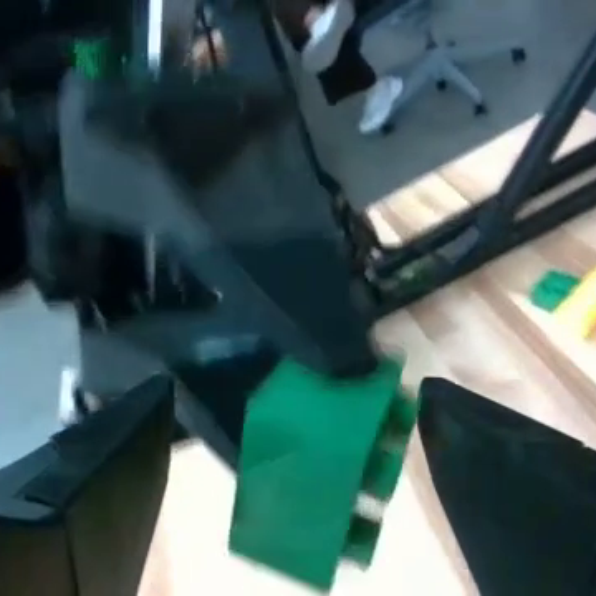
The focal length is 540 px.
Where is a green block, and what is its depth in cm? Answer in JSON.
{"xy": [326, 427], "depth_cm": 8.6}
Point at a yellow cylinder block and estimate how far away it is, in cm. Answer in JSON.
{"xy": [586, 307], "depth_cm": 44.8}
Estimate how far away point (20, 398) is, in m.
2.284
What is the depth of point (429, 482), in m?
0.433
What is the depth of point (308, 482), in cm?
8.6
